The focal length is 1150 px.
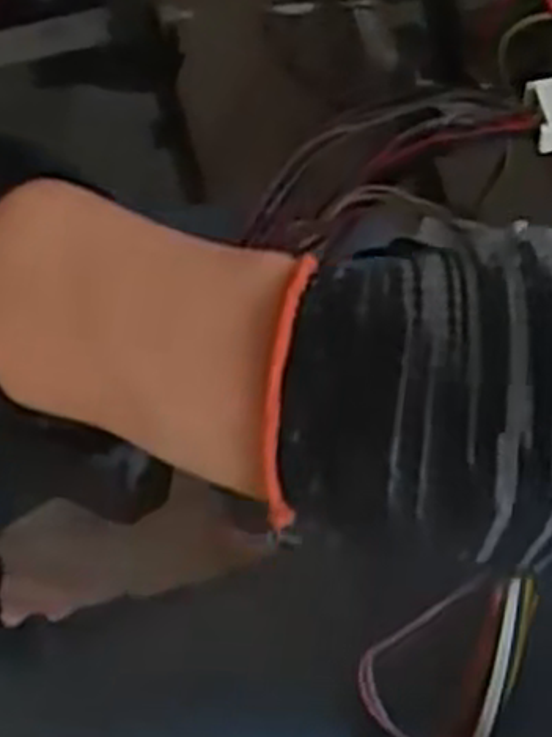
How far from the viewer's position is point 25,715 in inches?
18.27

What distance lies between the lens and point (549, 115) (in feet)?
1.100

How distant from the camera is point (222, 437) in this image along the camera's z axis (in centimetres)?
26.0

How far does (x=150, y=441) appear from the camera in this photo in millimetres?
273
